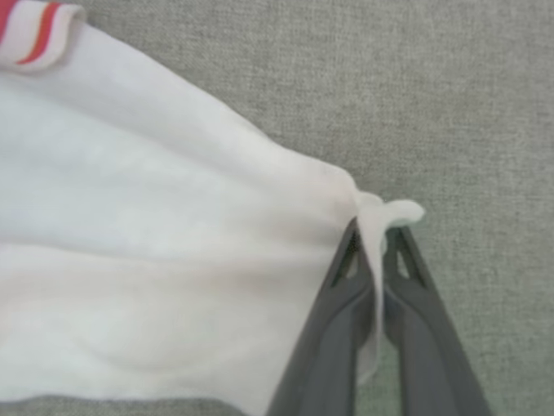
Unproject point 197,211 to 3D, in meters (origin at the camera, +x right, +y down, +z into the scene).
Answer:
(-0.020, 0.001, 0.113)

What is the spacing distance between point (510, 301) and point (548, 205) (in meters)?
0.036

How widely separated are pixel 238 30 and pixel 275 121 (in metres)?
0.030

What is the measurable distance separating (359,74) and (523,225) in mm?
73

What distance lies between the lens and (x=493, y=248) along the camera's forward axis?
11.5 cm

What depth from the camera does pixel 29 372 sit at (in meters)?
0.111

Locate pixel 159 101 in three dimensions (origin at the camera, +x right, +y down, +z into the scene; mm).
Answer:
(-31, -29, 117)

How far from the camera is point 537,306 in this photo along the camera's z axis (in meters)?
0.114

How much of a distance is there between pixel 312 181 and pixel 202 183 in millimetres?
29

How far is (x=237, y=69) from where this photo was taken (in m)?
0.121

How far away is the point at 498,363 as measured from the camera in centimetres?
11.2

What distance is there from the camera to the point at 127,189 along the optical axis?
0.113m

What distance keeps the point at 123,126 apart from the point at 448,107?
96 mm

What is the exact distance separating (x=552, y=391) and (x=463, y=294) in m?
0.045

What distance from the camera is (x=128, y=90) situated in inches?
4.62

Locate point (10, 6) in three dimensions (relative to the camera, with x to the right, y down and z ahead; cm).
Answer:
(-6.7, -5.2, 11.5)

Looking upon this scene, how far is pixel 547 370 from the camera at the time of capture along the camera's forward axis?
112 mm

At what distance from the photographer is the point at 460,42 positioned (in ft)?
0.407
